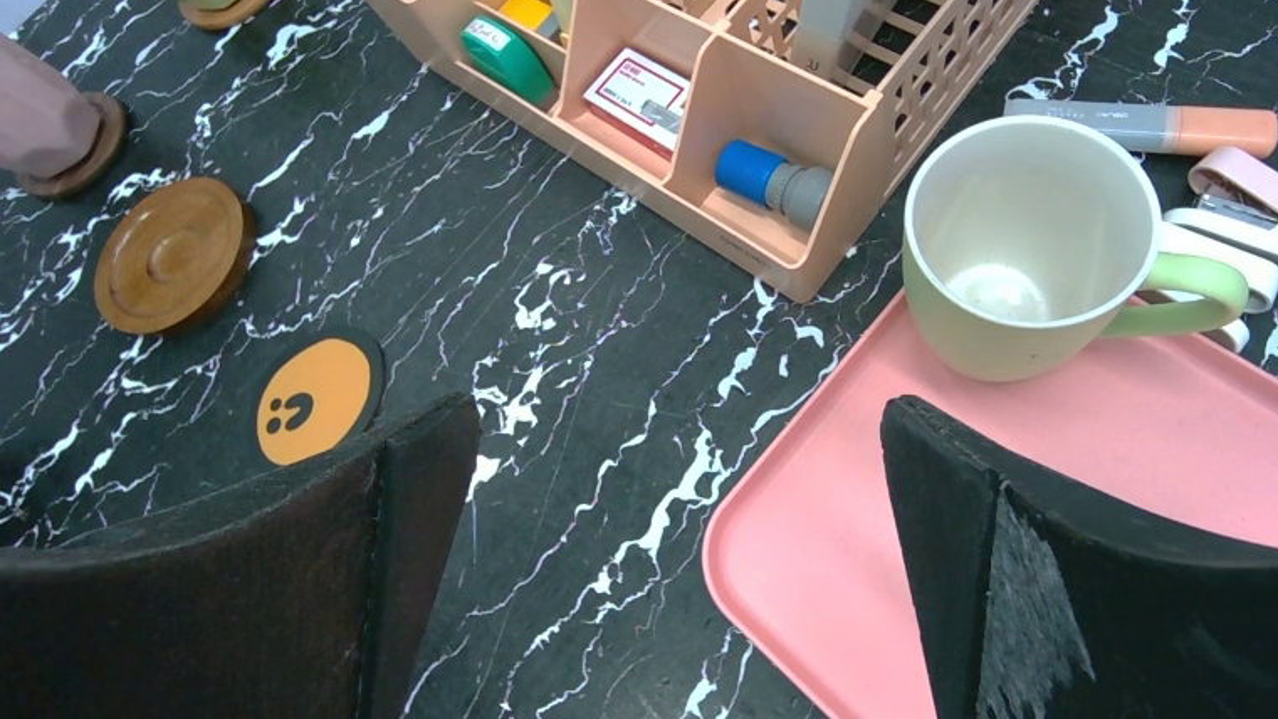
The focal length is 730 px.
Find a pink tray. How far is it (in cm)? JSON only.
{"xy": [1159, 417], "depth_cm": 30.7}
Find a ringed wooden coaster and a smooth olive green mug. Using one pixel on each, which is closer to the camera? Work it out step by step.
Ringed wooden coaster: at (175, 257), depth ≈ 46.1 cm
Smooth olive green mug: at (1030, 207), depth ≈ 29.4 cm
Depths: 29.4 < 46.1
Answer: smooth olive green mug
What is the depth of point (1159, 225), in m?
0.23
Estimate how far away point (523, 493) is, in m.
0.36
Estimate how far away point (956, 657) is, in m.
0.10
